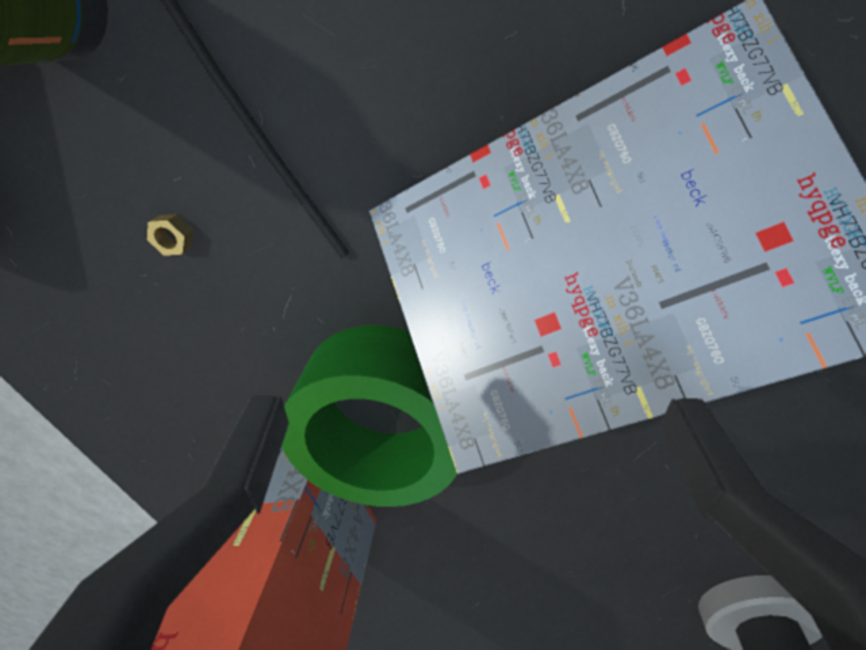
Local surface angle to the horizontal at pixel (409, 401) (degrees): 0°
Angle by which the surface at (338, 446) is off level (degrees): 90°
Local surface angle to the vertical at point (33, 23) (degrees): 0°
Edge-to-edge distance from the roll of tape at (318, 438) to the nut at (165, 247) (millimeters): 91 millimeters
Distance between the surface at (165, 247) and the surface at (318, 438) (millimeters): 140 millimeters
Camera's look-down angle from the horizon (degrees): 56°
